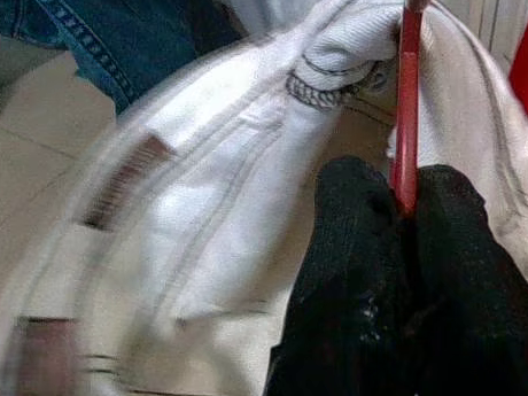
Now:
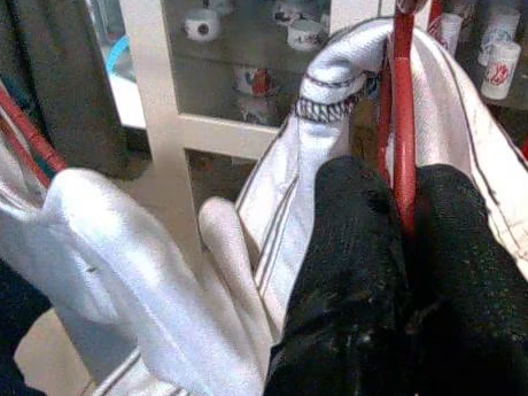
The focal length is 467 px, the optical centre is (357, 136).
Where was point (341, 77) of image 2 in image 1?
moved
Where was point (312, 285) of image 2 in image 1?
on the gripper
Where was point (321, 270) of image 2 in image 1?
on the gripper
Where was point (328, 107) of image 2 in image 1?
moved
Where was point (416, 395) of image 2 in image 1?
on the gripper
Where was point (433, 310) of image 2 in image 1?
on the gripper
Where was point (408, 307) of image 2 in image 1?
on the gripper
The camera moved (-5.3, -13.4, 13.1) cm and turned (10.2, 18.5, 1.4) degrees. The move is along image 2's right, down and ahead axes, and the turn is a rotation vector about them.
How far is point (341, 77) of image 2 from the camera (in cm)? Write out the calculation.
Same point in image 1: it moved, so can't triangulate
Estimated depth ≈ 12.7 cm
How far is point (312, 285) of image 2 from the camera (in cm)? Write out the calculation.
Same point in image 1: it moves with the camera, so can't triangulate
Estimated depth ≈ 6.3 cm
